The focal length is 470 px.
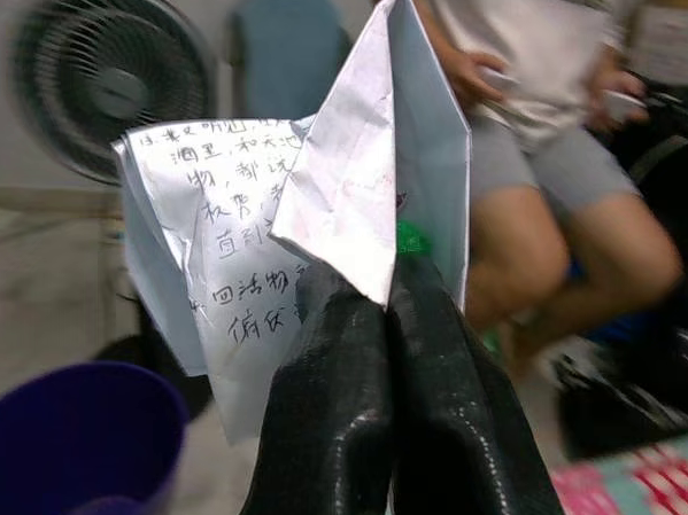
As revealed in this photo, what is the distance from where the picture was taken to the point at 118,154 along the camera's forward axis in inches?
4.13

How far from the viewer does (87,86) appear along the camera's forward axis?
60.2cm

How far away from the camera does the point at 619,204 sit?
83.0 centimetres

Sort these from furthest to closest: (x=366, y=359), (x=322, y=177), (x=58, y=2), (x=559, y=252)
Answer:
(x=559, y=252) > (x=58, y=2) > (x=322, y=177) > (x=366, y=359)

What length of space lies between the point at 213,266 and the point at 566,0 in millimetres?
961

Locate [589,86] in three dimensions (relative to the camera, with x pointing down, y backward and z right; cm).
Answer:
(-33.5, -91.1, 48.0)

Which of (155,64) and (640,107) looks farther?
(640,107)

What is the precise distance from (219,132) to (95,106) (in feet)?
2.002

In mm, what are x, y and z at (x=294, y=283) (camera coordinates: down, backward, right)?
(6, -110, -12)

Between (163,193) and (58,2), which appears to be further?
(58,2)

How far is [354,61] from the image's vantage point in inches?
3.64

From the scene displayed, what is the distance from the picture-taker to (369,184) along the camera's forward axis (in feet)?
0.293

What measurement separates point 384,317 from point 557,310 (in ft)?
3.103

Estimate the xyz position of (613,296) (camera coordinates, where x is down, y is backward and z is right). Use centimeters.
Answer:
(7.0, -84.1, 48.3)

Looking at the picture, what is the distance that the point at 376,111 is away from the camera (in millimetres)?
93

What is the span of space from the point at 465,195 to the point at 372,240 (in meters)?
0.036

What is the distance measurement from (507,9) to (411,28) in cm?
85.3

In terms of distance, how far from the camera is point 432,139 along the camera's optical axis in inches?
4.41

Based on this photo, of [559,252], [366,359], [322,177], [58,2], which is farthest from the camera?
[559,252]

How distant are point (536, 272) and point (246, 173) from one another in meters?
0.692

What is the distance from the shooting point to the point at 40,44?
56.9 centimetres

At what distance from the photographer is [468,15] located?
82.9cm
